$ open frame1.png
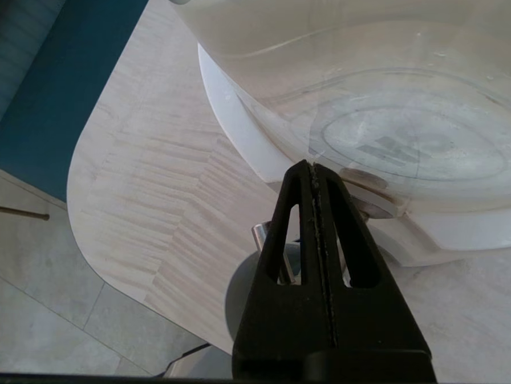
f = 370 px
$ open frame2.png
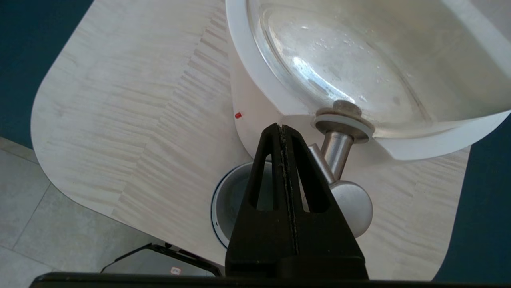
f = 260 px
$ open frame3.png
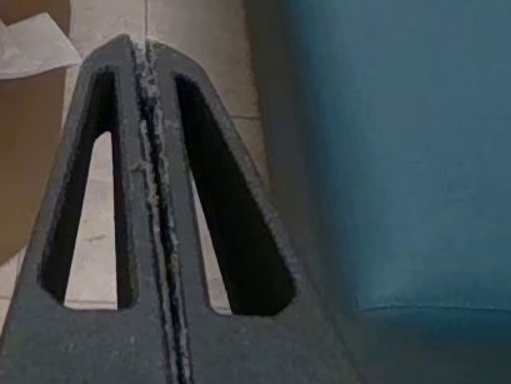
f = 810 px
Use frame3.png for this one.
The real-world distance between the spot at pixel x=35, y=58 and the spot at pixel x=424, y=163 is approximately 72.2 centimetres.
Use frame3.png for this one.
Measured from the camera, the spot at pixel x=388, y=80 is 72.0 centimetres away.
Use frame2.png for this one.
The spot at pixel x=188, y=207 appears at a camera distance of 35.7 centimetres.
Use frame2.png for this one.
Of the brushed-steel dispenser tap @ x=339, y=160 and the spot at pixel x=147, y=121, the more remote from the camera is the spot at pixel x=147, y=121.
